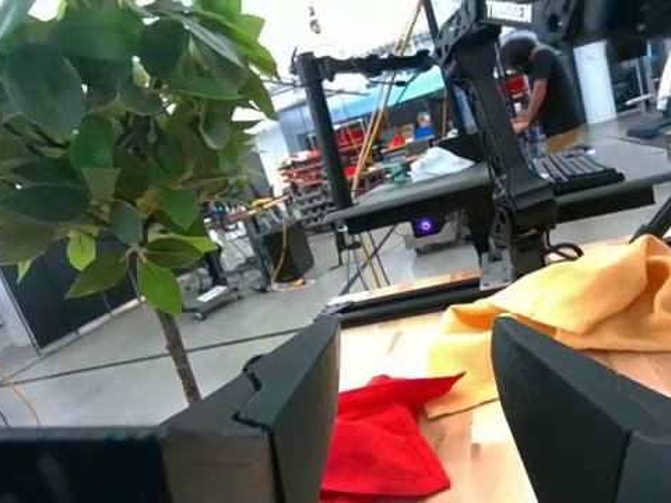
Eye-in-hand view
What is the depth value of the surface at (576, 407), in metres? 0.066 metres.
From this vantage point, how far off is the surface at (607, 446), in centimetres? 5.8 centimetres.
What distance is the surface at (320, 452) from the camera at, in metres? 0.085 metres.
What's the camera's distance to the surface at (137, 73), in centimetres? 22.4 centimetres.
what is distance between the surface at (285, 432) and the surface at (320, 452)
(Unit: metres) 0.025 metres.
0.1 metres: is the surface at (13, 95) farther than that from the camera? Yes.
